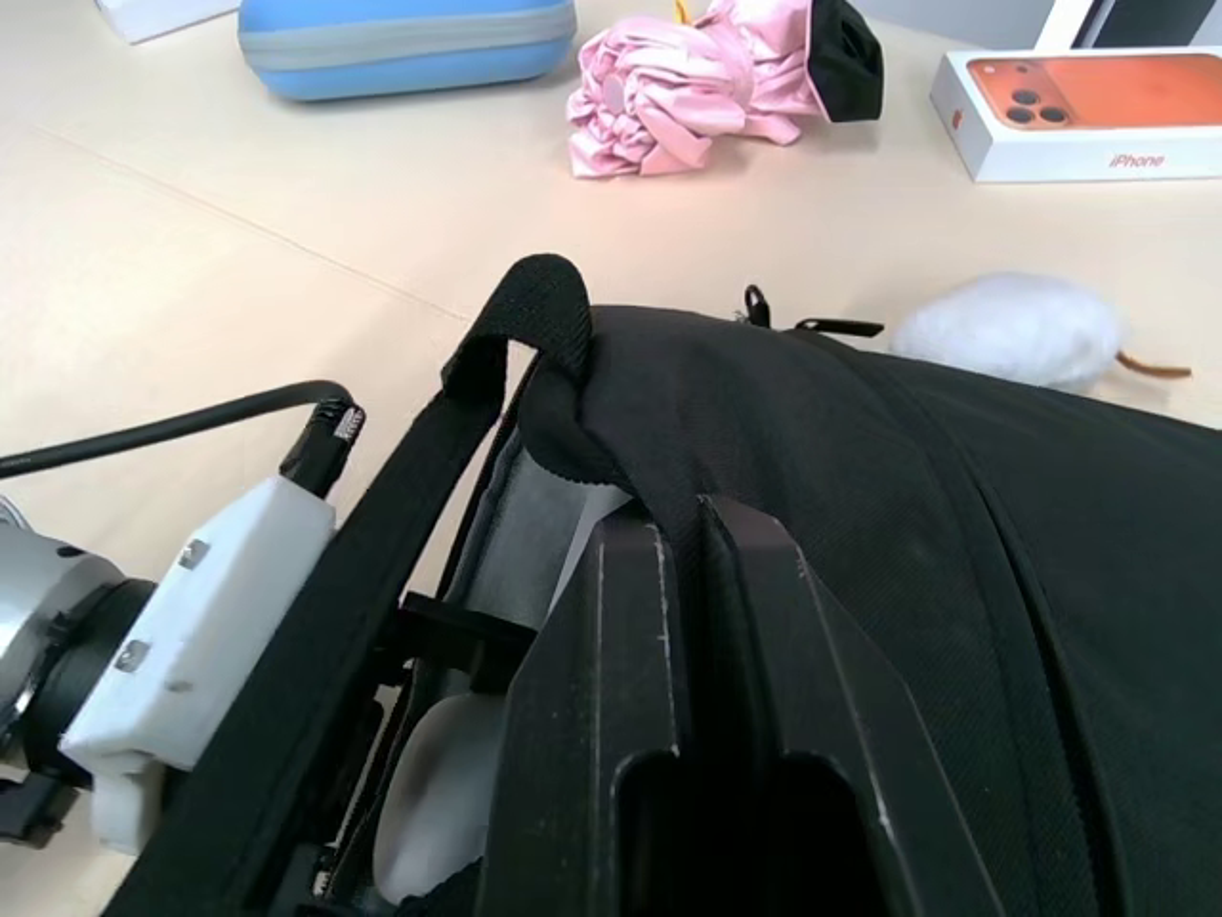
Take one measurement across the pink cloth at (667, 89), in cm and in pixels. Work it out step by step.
Actual size: about 12.7 cm
Endpoints: (568, 102), (805, 72)
Size in the image = sqrt((805 - 568)^2 + (102 - 72)^2) = 239 px
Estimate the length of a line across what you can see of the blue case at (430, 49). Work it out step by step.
Actual size: about 18.6 cm
Endpoints: (243, 49), (568, 49)
Size in the image = 568 - 243 = 325 px
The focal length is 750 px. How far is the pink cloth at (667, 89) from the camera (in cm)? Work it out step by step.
Distance = focal length * actual size / size in the image = 750 * 12.7 / 239 = 39.9 cm
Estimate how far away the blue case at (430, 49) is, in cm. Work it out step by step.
Distance = focal length * actual size / size in the image = 750 * 18.6 / 325 = 42.9 cm
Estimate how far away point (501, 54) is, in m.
0.440
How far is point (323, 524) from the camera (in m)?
0.143
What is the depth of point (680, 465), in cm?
10.7
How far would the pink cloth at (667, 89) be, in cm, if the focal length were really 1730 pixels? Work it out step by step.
Distance = focal length * actual size / size in the image = 1730 * 12.7 / 239 = 91.9 cm
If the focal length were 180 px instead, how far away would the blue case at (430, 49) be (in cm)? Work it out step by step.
Distance = focal length * actual size / size in the image = 180 * 18.6 / 325 = 10.3 cm
